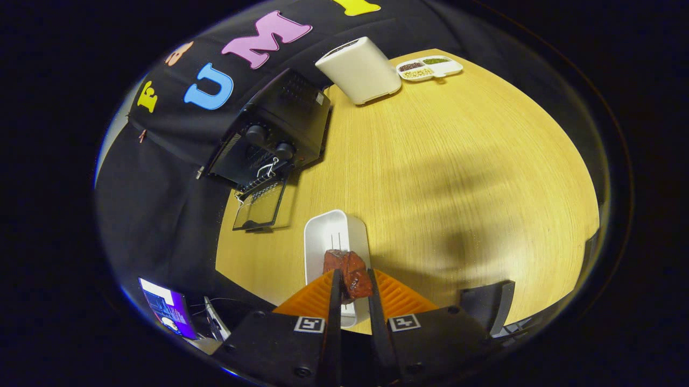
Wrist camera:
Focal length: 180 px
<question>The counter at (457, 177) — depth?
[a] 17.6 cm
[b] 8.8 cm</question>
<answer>a</answer>
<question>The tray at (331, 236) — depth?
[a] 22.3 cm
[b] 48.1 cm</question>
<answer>a</answer>
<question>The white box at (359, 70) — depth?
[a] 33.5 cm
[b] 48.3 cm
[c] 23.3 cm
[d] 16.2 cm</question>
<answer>c</answer>
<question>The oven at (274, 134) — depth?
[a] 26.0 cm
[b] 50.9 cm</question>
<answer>a</answer>
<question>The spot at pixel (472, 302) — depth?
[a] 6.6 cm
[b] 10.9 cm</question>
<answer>b</answer>
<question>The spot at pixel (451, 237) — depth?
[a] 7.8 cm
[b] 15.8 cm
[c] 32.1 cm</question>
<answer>b</answer>
